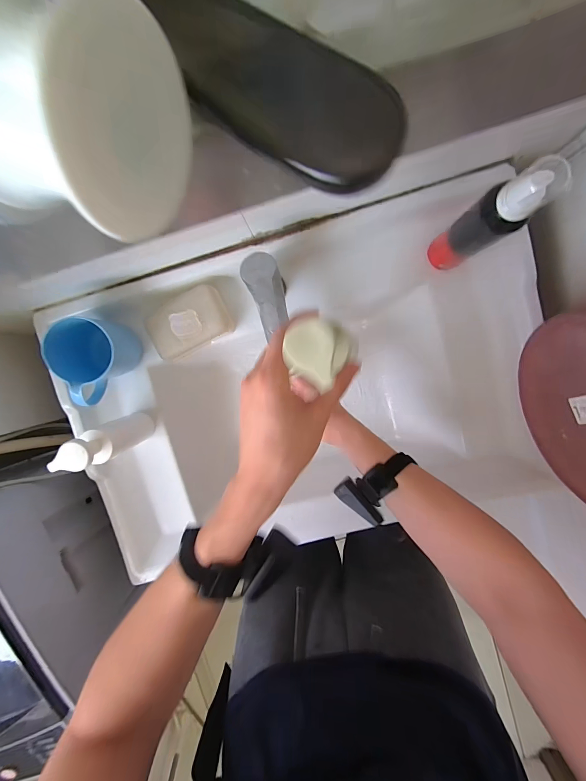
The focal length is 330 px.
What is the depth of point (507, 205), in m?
0.34
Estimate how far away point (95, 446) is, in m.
0.44
